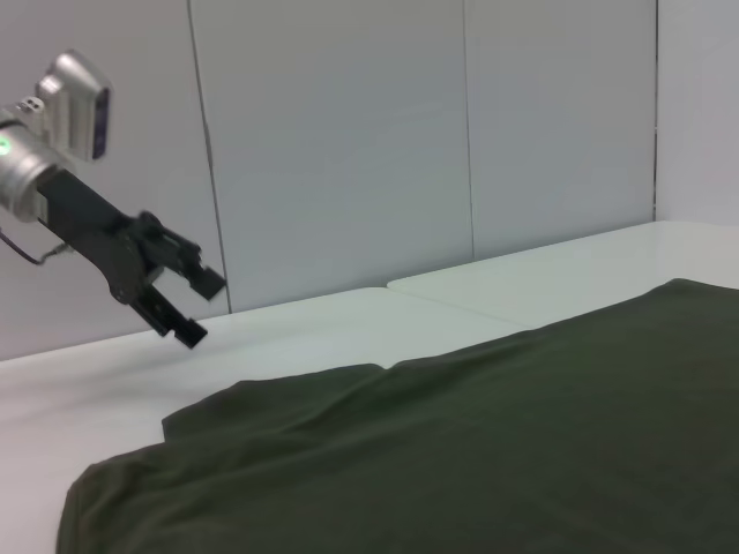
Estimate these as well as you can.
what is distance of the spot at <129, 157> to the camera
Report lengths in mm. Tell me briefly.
From where the picture was taken, the spot at <129, 157> is about 771 mm away.
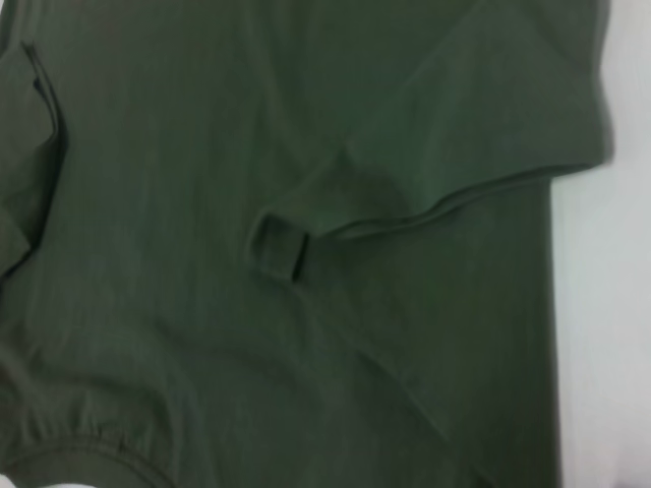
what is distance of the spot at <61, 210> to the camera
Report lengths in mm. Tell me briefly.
From where the picture was taken, the spot at <61, 210> is about 431 mm away.
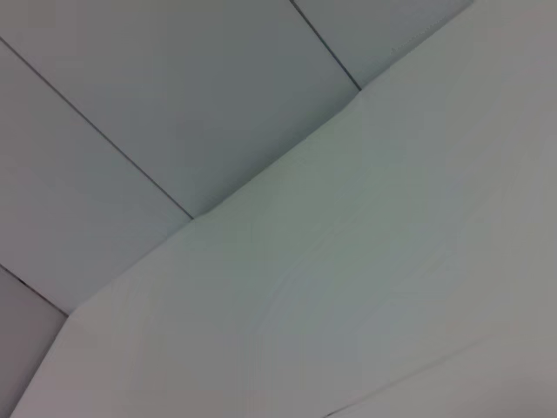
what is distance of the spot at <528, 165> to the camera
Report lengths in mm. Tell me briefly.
From where the picture was taken, the spot at <528, 165> is about 427 mm away.
